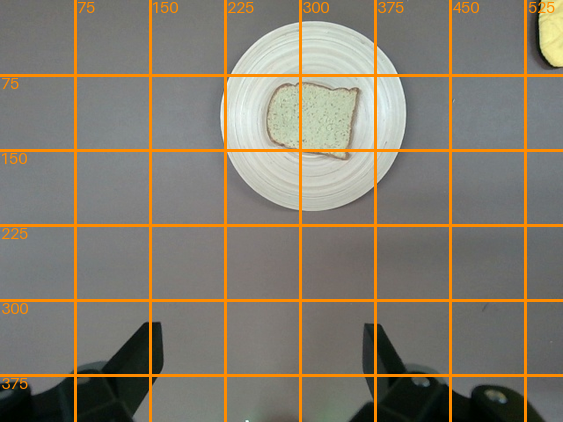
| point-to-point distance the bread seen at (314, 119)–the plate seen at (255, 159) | 12 cm |
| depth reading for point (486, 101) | 57 cm |
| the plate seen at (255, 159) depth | 59 cm |
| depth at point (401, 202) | 61 cm |
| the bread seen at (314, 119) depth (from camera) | 57 cm |
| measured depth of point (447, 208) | 60 cm |
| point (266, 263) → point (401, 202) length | 27 cm |
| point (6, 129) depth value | 63 cm |
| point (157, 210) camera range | 64 cm |
